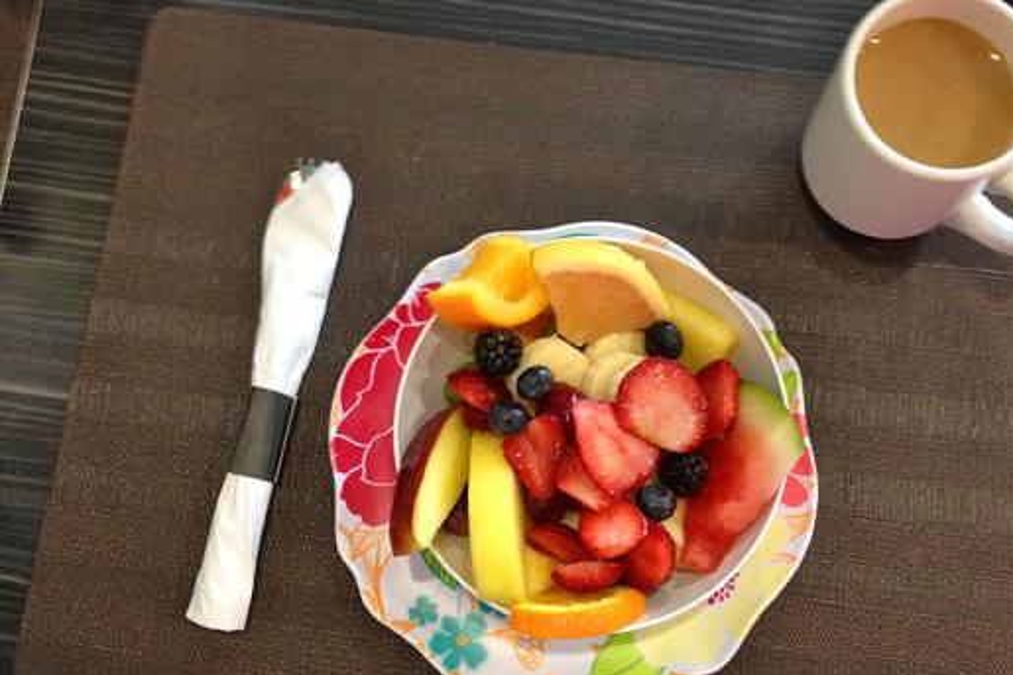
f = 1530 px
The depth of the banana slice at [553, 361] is 61 centimetres.
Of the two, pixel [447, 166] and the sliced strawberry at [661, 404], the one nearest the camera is the sliced strawberry at [661, 404].
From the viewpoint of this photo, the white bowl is 62 centimetres away.
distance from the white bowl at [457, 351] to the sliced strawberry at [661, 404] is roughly 9 centimetres
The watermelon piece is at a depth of 59 centimetres.
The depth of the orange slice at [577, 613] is 58 centimetres.
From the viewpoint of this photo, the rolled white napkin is 67 centimetres away.
